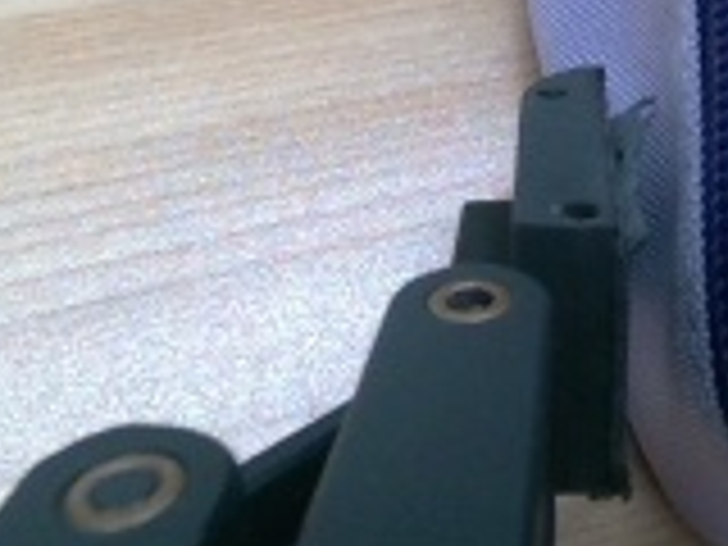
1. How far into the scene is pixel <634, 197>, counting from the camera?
The camera is 8.2 centimetres from pixel <634, 197>.
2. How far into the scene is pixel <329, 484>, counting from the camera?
The camera is 6.0 centimetres from pixel <329, 484>.
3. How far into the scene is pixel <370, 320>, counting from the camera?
The camera is 11.3 centimetres from pixel <370, 320>.
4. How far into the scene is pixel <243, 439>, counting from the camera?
The camera is 11.0 centimetres from pixel <243, 439>.
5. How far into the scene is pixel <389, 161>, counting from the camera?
The camera is 11.8 centimetres from pixel <389, 161>.
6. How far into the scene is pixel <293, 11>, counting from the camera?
The camera is 12.3 centimetres from pixel <293, 11>.
